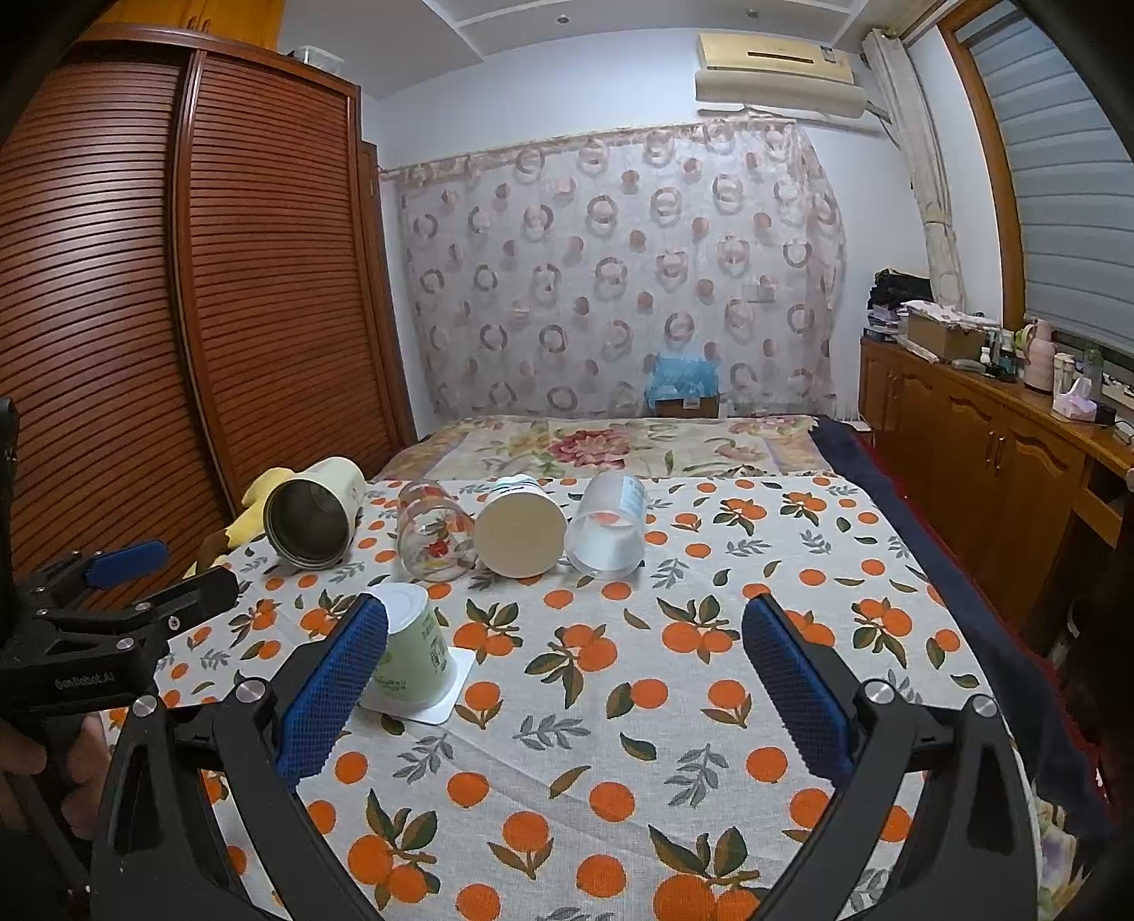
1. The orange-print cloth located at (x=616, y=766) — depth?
Roughly 17.7 cm.
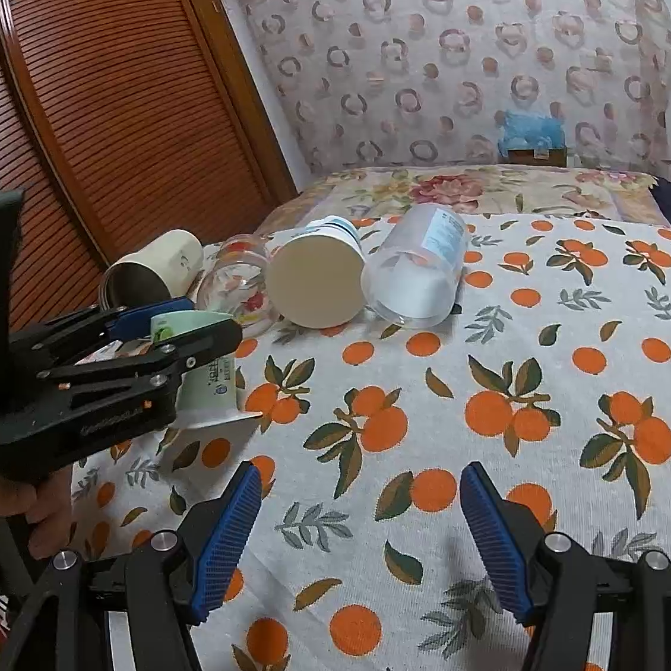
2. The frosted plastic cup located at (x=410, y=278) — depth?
Roughly 22.5 cm.
